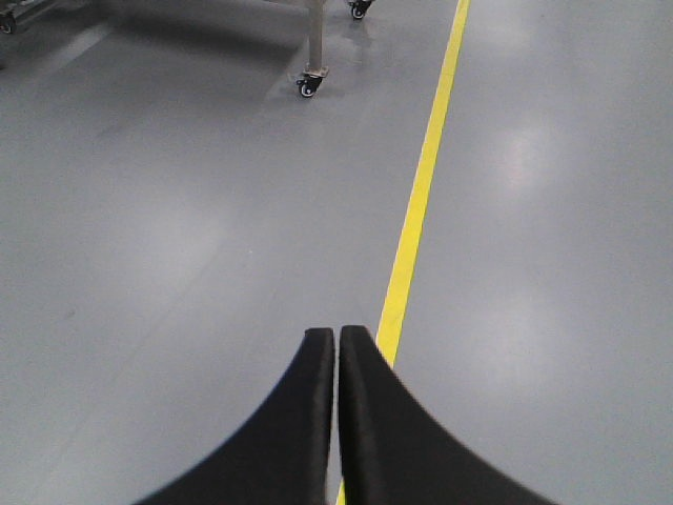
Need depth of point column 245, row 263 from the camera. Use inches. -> I'd estimate 55.9 in.
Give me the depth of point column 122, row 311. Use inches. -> The camera is 51.1 in from point column 122, row 311.
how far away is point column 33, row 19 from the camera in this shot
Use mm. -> Its depth is about 2370 mm.
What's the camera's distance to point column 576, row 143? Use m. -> The camera is 1.883 m from point column 576, row 143.
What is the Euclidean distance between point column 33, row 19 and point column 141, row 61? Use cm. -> Estimated: 66.7 cm.
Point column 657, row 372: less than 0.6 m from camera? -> no
